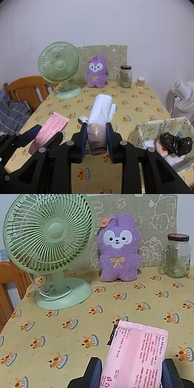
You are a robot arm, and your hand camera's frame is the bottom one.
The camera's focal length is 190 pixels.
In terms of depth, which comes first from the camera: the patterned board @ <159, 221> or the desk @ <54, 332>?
The desk

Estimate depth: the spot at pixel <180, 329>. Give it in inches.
14.2in

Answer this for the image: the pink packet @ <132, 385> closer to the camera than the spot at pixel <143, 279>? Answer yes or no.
Yes

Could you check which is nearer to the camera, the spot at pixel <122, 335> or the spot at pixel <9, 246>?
The spot at pixel <122, 335>

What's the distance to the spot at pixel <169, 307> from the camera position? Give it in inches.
17.4in

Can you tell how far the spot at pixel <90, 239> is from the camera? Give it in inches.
18.3in

